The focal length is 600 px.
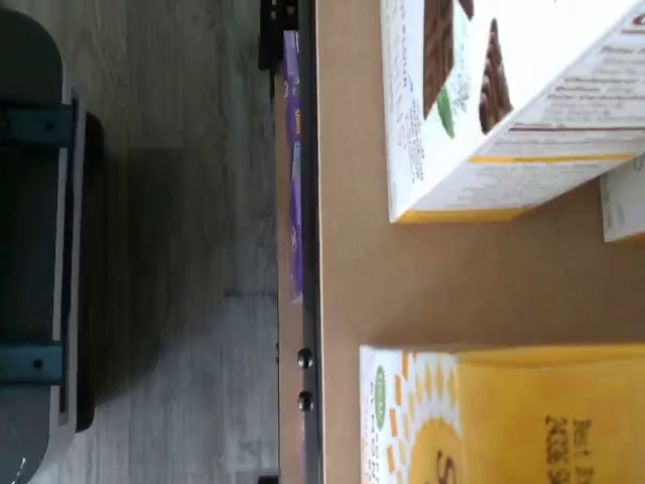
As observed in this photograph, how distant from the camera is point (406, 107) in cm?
21.4

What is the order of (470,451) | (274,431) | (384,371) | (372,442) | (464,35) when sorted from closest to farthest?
(470,451) → (464,35) → (384,371) → (372,442) → (274,431)

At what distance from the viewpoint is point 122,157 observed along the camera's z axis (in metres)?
0.978

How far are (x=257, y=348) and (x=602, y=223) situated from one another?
0.748m

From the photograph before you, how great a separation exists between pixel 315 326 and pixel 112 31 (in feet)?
2.973

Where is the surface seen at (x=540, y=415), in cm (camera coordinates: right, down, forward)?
(3.9, 3.0, 11.3)

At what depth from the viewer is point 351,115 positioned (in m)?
0.262

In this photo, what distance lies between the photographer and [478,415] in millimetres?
113

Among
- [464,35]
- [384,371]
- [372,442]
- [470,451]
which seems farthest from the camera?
[372,442]

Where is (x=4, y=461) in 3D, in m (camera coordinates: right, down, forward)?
(-0.315, 0.201, 0.589)

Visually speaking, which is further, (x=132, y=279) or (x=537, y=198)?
(x=132, y=279)

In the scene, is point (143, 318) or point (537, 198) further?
point (143, 318)

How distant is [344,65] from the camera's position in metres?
0.265

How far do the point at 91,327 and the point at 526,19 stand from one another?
924 mm

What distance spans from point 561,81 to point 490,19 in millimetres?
31

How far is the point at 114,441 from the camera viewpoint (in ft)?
2.999

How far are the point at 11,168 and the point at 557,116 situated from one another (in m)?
0.630

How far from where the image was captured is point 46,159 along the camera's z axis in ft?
2.095

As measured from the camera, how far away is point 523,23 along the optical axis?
4.74 inches

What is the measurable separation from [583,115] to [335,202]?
0.134 metres

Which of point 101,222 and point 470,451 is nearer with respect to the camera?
point 470,451

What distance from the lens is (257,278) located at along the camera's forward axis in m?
0.974

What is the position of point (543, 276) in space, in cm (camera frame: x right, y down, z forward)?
(9.0, 1.0, 26.0)
